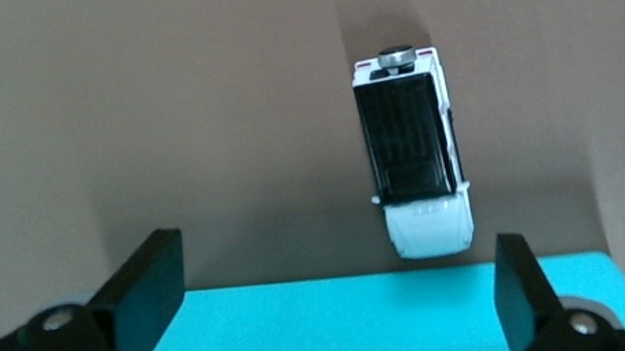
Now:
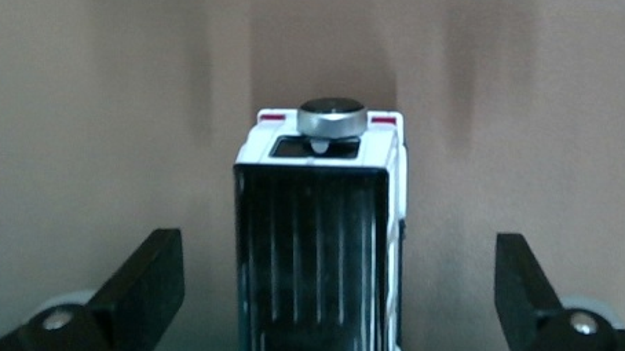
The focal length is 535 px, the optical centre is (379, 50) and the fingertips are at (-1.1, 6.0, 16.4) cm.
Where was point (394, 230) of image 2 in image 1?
[443, 109]
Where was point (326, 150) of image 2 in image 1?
[397, 72]
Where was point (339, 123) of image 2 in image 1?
[401, 57]
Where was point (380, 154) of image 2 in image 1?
[426, 67]
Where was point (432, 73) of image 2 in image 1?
[449, 23]
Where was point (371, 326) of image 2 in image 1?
[440, 157]
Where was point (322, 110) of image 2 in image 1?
[390, 52]
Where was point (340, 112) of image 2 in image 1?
[400, 51]
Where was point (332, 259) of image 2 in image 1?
[413, 124]
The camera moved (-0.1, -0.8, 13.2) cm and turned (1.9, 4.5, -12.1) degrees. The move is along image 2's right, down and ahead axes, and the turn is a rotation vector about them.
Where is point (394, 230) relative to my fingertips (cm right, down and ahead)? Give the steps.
Same point in image 1: (443, 109)
Lens distortion: small
Without the rotation = (443, 109) rotated by (-1.9, -4.5, 12.1) degrees = (386, 134)
Shift in y = 134 − 230 = -96 px
Pixels from centre = 134 − 50 = 84 px
Depth = (focal length × move down − pixels from centre × move ahead) / shift = (535 × (-0.8) − 84 × 13.2) / (-96) = (-428 − 1108.8) / (-96) = -1536.8 / (-96) = 16.0 cm
Right of the camera = (x − centre x) × depth / focal length = (394 − 379) × 16.0 / 535 = 0.4 cm
Down from the camera = (y − centre y) × depth / focal length = (230 − 50) × 16.0 / 535 = 5.4 cm
From the fingertips = (right, down, depth) − fingertips = (0.4, 5.4, 16.0) − (-1.1, 6.0, 16.4) = (1.5, -0.6, -0.4) cm
Between the fingers? yes
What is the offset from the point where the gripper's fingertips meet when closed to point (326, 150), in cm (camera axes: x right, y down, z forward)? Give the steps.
Same point in image 1: (397, 72)
Lens distortion: small
Without the rotation = (397, 72) rotated by (-1.9, -4.5, 12.1) degrees = (348, 89)
Shift in y = 89 − 150 = -61 px
Pixels from centre = 89 − 50 = 39 px
Depth = (focal length × move down − pixels from centre × move ahead) / shift = (535 × (-0.8) − 39 × 13.2) / (-61) = (-428 − 514.8) / (-61) = -942.8 / (-61) = 15.5 cm
Right of the camera = (x − centre x) × depth / focal length = (326 − 379) × 15.5 / 535 = -1.5 cm
Down from the camera = (y − centre y) × depth / focal length = (150 − 50) × 15.5 / 535 = 2.9 cm
From the fingertips = (right, down, depth) − fingertips = (-1.5, 2.9, 15.5) − (-1.1, 6.0, 16.4) = (-0.4, -3.1, -0.9) cm
Between the fingers? no
